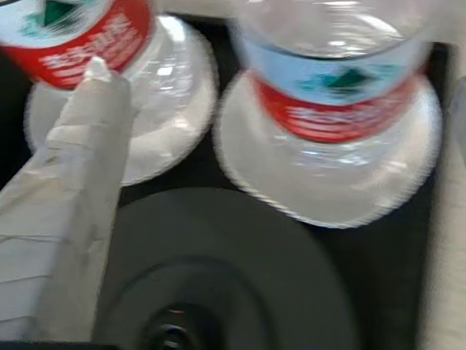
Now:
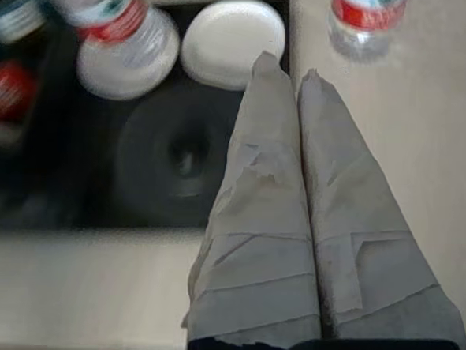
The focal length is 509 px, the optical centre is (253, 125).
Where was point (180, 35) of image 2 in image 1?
[218, 86]
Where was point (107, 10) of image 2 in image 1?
[40, 19]
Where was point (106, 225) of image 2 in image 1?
out of view
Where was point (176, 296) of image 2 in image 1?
out of view
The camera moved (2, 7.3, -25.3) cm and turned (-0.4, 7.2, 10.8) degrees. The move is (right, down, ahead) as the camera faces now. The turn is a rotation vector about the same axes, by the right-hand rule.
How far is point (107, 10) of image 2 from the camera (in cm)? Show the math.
Same point in image 1: (40, 19)
Lens distortion: small
Corrected for the turn = (40, 19) rotated by (0.4, -7.2, -10.8) degrees = (-58, 59)
Shift in x = -58 - 107 = -165 px
Pixels from centre = -58 - 253 = -311 px
Depth = (focal length · move right - pixels from centre · move ahead) / shift = (509 · 2 - (-311) · (-25.3)) / (-165) = (1018 - 7868.3) / (-165) = -6850.3 / (-165) = 41.5 cm
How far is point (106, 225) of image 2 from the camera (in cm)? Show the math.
Same point in image 1: out of view, so can't triangulate
Depth ≈ 44.2 cm
